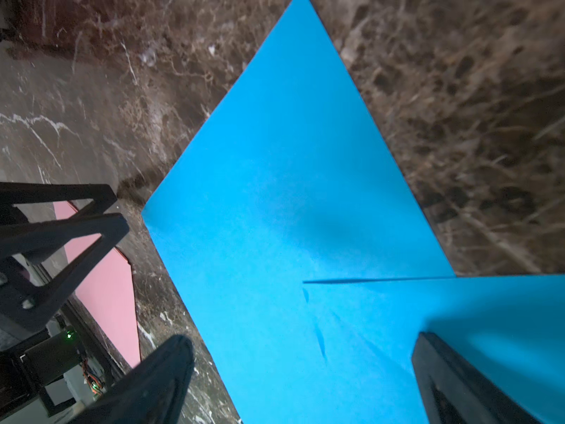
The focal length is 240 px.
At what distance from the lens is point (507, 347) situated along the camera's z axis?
76mm

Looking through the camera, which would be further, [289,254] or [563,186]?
[289,254]

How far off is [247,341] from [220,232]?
74 millimetres

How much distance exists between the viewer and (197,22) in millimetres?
120

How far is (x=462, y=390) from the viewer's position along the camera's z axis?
0.07 m

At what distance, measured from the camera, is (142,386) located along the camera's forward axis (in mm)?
74

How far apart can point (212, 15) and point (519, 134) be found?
0.428ft

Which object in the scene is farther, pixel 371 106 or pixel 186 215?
pixel 186 215

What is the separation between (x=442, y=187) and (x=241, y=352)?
16.5 centimetres

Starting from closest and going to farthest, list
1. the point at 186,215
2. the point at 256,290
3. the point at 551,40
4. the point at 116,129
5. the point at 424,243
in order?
the point at 551,40
the point at 424,243
the point at 256,290
the point at 186,215
the point at 116,129

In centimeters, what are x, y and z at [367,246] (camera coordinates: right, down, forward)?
(3.6, 1.3, 9.7)

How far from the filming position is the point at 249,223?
0.444 feet

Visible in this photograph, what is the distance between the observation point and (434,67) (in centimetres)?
7.0

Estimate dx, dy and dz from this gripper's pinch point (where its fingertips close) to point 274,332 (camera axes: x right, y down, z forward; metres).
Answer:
(-0.014, 0.019, 0.053)

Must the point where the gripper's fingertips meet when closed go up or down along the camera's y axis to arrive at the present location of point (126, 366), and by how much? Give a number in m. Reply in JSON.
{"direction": "down", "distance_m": 0.156}

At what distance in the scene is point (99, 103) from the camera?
0.656ft

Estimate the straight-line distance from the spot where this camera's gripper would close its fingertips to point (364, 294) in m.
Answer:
0.03

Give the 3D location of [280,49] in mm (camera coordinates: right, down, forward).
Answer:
(0, -62, 98)

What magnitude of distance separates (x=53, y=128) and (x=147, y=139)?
0.597 ft

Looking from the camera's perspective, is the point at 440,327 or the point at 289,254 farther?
the point at 289,254

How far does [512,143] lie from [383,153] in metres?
0.04

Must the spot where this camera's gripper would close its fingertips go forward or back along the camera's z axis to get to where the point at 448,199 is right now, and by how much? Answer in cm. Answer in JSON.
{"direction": "back", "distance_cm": 1.9}

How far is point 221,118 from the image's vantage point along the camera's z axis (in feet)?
0.42

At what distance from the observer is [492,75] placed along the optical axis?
62 mm

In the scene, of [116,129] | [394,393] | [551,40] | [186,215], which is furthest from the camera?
[116,129]

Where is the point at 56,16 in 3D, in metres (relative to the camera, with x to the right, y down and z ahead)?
(-0.178, -0.144, 0.203)

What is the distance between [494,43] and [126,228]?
0.643ft
